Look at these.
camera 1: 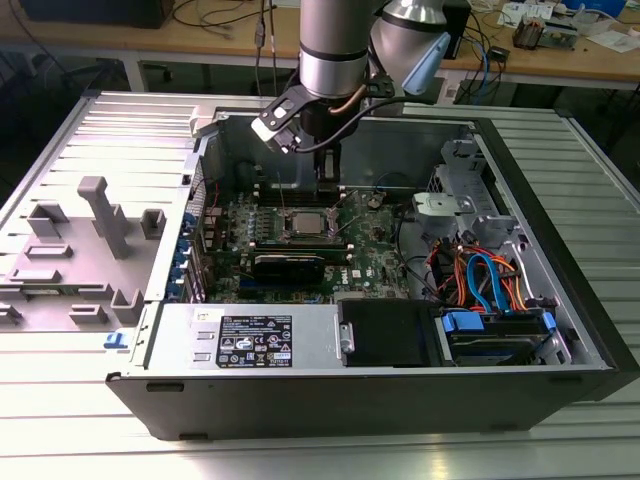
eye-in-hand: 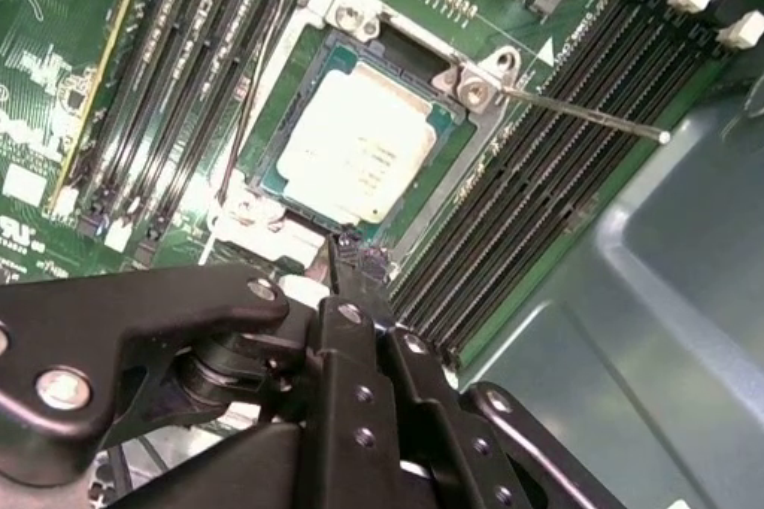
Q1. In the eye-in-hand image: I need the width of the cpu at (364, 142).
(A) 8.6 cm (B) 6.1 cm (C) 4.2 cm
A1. (C) 4.2 cm

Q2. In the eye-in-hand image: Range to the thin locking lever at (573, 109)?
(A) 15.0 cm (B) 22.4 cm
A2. (A) 15.0 cm

